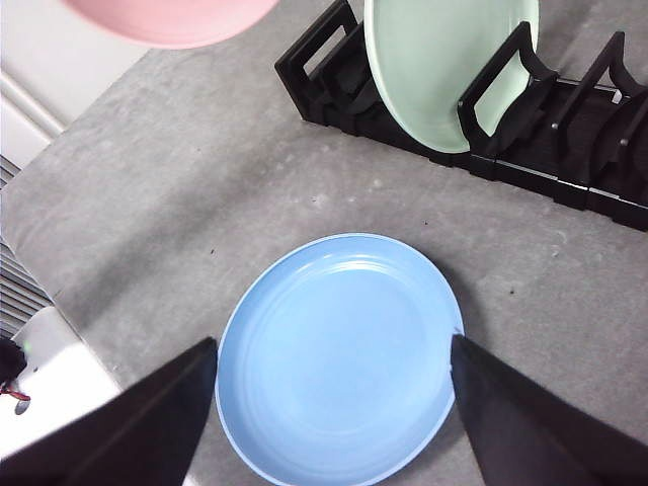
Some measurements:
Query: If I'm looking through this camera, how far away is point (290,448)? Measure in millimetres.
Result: 327 mm.
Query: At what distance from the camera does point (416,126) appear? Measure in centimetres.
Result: 36.4 cm.
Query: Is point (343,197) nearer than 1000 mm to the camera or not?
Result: Yes.
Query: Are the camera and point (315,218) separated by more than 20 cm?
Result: Yes.
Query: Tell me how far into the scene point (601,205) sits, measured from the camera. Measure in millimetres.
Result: 341 mm.
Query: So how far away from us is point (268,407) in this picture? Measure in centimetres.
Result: 35.2 cm.
